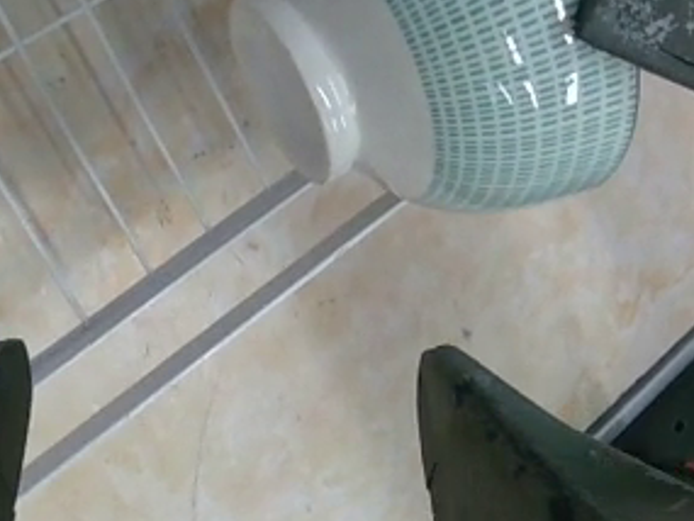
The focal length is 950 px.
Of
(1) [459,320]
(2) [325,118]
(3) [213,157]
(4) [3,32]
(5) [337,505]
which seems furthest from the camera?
(1) [459,320]

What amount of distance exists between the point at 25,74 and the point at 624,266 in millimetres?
314

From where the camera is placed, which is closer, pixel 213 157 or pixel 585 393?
pixel 213 157

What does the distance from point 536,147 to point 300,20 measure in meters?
0.058

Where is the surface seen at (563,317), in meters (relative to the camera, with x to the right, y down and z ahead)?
(0.103, 0.027, 0.477)

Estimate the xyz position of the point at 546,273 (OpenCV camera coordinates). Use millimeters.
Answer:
(93, 6, 469)

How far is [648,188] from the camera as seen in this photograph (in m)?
0.504

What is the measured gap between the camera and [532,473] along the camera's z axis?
0.322 feet

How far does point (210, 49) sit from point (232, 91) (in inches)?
0.71

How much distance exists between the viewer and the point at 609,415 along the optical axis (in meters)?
0.499

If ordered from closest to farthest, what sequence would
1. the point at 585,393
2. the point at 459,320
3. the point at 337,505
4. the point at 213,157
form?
the point at 213,157, the point at 337,505, the point at 459,320, the point at 585,393

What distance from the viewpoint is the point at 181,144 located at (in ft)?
1.171

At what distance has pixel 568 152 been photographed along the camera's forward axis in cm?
21.2

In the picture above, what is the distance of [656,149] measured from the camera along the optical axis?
50.6 cm

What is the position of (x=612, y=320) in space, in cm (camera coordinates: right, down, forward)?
(13.1, 2.9, 49.6)

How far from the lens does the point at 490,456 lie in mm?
112

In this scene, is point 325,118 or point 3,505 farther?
point 325,118

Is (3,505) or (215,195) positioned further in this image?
(215,195)

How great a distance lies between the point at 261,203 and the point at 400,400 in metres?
0.133

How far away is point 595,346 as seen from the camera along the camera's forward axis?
490 millimetres

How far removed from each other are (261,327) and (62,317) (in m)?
0.084

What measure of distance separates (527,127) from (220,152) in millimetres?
184

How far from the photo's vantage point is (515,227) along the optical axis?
456mm
